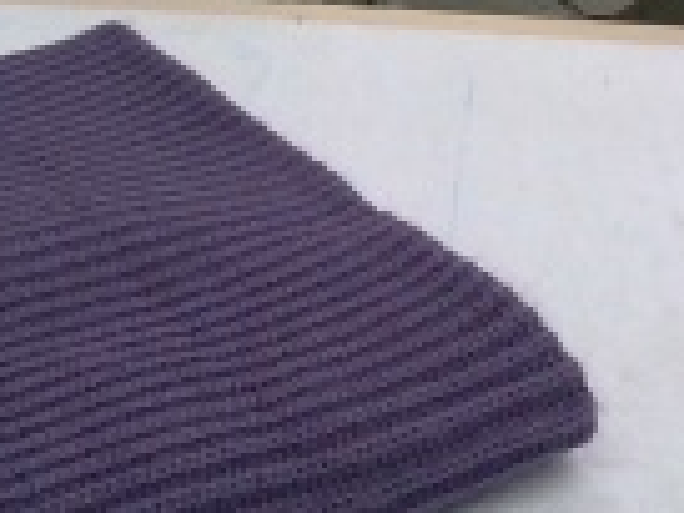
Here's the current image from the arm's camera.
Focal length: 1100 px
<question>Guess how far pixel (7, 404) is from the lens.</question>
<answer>19 cm.</answer>
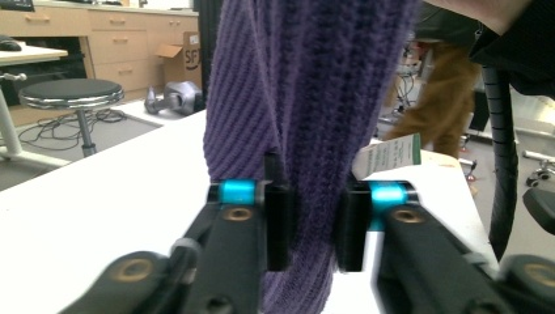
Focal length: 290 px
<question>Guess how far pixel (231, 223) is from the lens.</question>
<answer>7 cm.</answer>
